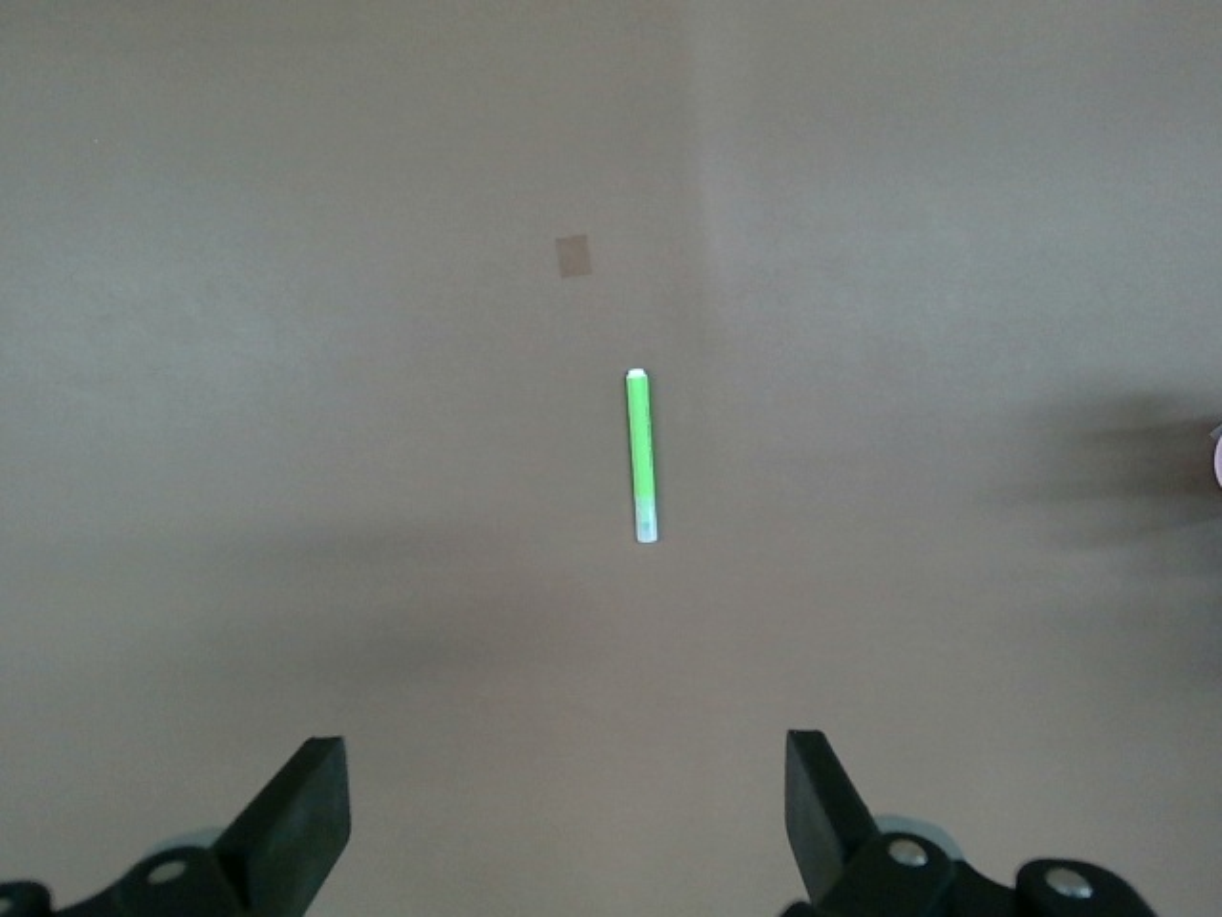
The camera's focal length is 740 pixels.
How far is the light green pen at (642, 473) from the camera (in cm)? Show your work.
Real span: about 13.2 cm
Opposite edges: (636, 369), (647, 541)
Span in pixels = sqrt((647 - 636)^2 + (541 - 369)^2) = 172 px
Depth = focal length * real span / span in pixels = 740 * 13.2 / 172 = 56.8 cm
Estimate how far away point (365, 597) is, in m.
0.588
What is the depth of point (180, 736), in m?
0.603
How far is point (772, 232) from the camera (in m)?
0.553
